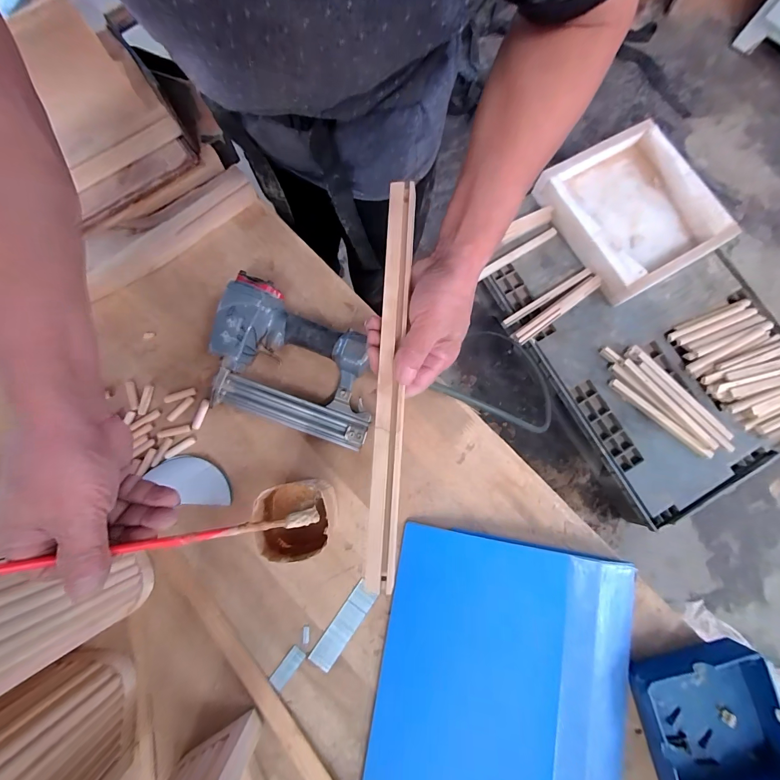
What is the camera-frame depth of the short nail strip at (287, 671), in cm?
42.0
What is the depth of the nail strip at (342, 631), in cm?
43.1
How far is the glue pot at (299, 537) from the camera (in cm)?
40.8
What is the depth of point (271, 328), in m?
0.419
